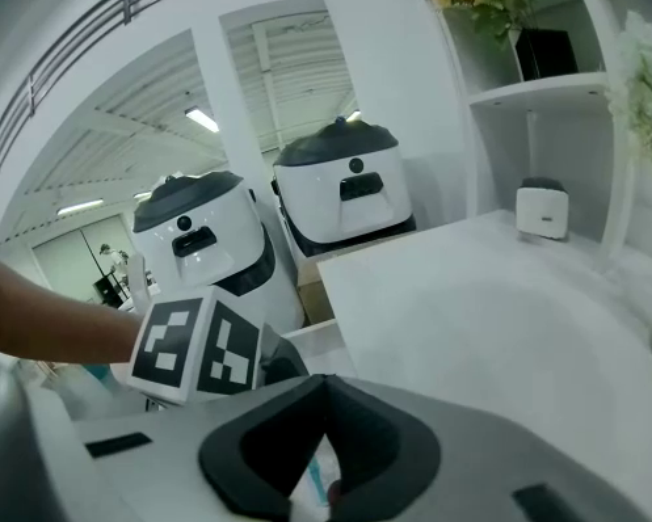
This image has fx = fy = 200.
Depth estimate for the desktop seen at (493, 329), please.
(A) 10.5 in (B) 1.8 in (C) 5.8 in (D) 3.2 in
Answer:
(C)
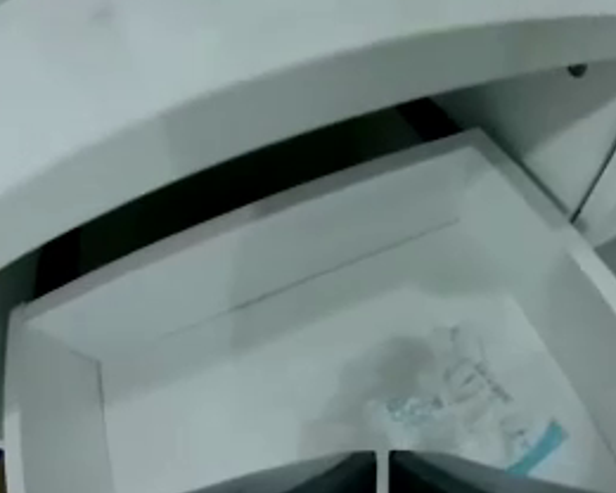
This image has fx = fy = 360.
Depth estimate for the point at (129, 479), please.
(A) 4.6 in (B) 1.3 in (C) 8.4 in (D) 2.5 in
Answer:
(C)
